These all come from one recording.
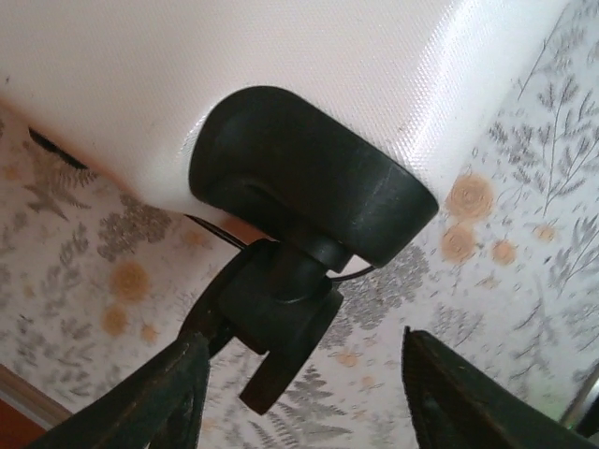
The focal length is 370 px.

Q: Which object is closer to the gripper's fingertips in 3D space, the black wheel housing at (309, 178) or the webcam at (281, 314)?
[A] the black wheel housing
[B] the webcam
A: B
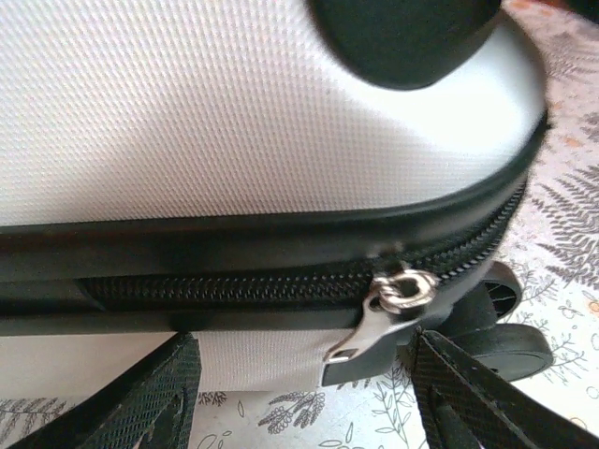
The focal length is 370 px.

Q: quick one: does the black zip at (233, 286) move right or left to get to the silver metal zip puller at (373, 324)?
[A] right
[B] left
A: A
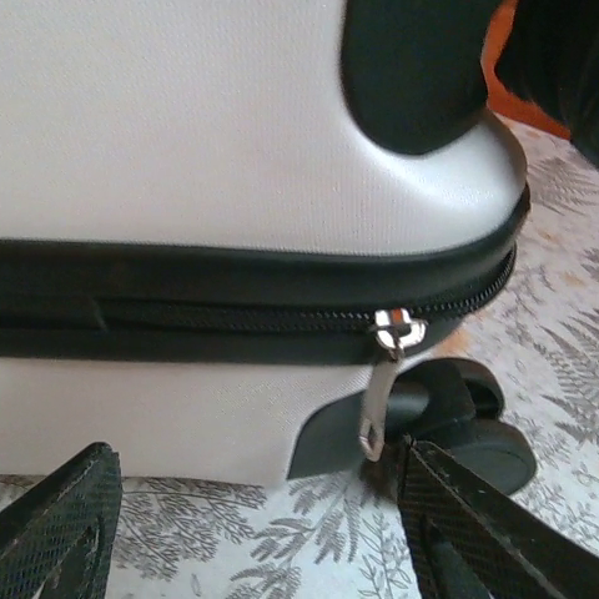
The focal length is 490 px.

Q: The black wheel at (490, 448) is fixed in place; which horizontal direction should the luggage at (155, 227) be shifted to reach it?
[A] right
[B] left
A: A
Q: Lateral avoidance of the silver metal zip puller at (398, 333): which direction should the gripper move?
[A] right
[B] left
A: B
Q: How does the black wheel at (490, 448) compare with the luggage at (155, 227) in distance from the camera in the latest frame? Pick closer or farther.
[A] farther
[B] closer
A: A
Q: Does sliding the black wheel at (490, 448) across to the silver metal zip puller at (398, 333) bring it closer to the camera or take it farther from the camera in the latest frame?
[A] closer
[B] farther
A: A
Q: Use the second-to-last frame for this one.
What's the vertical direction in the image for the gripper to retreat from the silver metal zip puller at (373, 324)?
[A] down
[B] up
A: A
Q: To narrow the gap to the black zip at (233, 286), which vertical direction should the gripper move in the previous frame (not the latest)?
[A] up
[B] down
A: A
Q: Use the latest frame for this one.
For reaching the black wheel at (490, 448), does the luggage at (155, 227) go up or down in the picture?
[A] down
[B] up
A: A
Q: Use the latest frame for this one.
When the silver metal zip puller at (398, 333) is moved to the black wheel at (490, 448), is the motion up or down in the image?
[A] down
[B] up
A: A
